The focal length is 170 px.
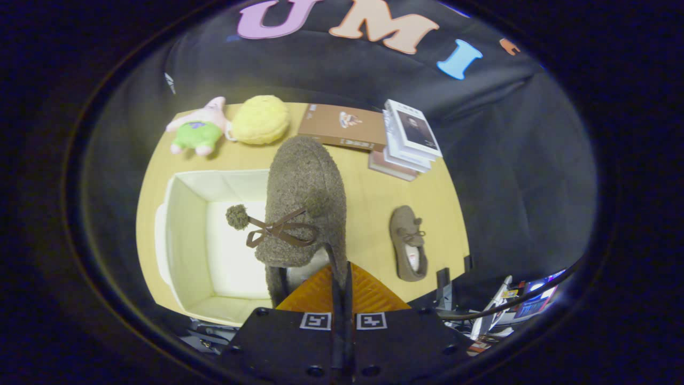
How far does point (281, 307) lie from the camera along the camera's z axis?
2.97 inches

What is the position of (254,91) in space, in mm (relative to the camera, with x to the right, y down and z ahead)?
(-426, -576, 578)

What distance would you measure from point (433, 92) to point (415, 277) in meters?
0.895

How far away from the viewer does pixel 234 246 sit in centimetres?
32.2

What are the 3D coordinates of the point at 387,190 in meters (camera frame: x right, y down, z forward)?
(0.127, -0.033, 0.525)

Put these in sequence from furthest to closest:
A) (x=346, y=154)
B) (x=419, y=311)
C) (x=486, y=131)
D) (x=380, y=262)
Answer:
(x=486, y=131), (x=346, y=154), (x=380, y=262), (x=419, y=311)

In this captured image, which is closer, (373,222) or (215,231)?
(215,231)

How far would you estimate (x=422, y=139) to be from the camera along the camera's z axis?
0.511m

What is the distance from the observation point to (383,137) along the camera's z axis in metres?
0.495

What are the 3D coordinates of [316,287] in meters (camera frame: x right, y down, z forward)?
(-0.019, 0.068, 0.102)

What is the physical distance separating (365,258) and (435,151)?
1.459ft

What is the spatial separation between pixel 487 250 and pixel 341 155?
3.919 feet

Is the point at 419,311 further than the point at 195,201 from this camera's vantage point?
No

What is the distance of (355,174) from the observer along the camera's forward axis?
0.508m

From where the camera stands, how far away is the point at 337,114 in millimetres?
504

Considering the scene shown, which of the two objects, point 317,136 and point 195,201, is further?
point 317,136

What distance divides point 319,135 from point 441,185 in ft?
1.691

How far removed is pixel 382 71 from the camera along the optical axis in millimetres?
540

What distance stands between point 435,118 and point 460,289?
1530 mm

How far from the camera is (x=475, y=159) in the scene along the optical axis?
0.894 meters

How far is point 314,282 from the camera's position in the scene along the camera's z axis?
10.9 cm

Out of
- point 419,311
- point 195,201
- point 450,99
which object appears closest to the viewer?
point 419,311

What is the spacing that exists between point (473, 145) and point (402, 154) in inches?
31.75
